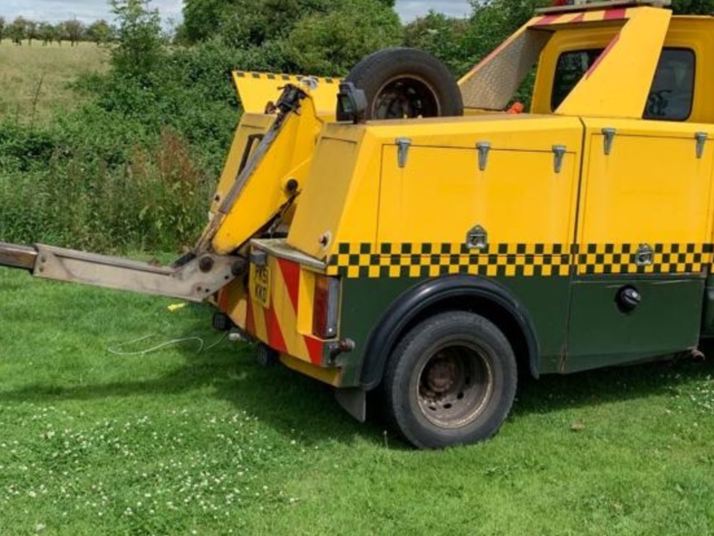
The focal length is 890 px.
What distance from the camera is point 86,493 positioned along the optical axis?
4405mm

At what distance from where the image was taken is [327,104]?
5726 mm

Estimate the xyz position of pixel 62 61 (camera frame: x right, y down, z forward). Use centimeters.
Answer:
(-944, -664, 2805)

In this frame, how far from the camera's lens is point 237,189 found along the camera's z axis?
533 centimetres

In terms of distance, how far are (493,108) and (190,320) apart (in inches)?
122

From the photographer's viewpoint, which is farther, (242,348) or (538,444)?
(242,348)

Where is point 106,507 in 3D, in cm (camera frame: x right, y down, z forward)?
(-118, 112, 426)

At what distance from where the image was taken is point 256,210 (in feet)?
17.7

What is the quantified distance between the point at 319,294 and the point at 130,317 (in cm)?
344

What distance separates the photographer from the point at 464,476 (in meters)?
4.70

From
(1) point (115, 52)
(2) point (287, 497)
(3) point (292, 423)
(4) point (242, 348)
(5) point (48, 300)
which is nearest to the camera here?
(2) point (287, 497)

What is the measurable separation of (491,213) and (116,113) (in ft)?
54.9

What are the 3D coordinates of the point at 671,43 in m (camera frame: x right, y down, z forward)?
(2.07, -1.48, 5.73)

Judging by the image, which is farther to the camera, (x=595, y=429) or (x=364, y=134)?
(x=595, y=429)

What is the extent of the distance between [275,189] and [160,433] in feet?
5.16

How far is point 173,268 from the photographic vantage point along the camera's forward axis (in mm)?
5127

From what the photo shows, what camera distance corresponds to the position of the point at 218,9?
32500mm

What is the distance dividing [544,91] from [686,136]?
159 centimetres

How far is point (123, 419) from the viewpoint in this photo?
211 inches

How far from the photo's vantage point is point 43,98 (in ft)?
69.8

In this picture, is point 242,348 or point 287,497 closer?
point 287,497

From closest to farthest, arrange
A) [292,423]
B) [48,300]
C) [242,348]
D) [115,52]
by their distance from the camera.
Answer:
1. [292,423]
2. [242,348]
3. [48,300]
4. [115,52]

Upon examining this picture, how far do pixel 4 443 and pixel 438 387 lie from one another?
7.99ft
